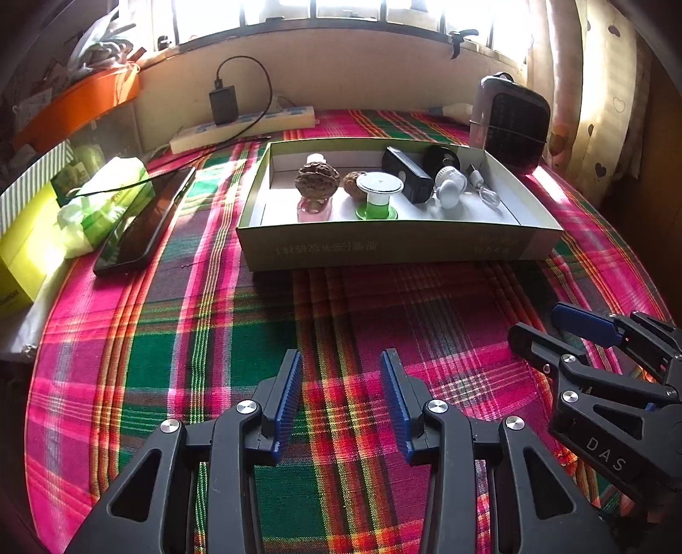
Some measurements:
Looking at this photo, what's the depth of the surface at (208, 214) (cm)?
About 21.1 cm from the camera.

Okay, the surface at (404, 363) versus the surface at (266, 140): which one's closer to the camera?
The surface at (404, 363) is in front.

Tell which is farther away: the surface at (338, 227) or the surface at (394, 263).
It's the surface at (394, 263).

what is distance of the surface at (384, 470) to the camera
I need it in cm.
It's 9.4 cm away.

